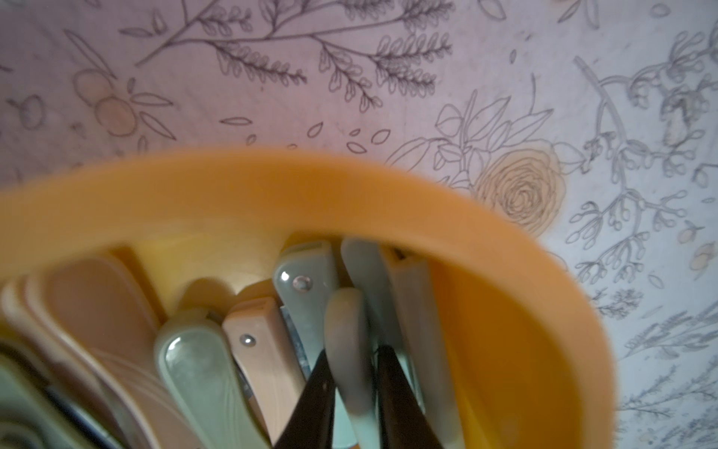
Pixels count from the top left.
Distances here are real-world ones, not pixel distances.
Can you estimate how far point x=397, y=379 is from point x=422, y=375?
~0.020 m
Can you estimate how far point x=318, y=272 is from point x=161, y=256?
~0.059 m
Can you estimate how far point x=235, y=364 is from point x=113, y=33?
~0.108 m
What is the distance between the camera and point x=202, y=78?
Depth: 0.072 m.
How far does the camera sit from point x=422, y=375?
0.091 m from the camera.
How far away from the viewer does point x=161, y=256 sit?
I'd estimate 0.093 m.
